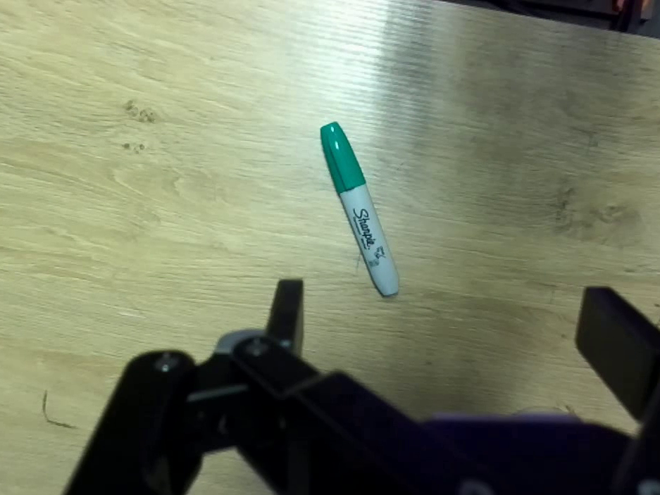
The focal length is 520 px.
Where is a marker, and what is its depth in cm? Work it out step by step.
Location: (347, 177)
Opposite edges: (328, 125), (391, 295)
Size in pixels = sqrt((391 - 328)**2 + (295 - 125)**2) = 181 px
Real size ~ 13.9 cm
Depth = focal length * real size / size in pixels = 520 * 13.9 / 181 = 39.9 cm
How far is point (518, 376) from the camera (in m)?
0.422
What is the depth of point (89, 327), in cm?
43.5
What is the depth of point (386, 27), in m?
0.383
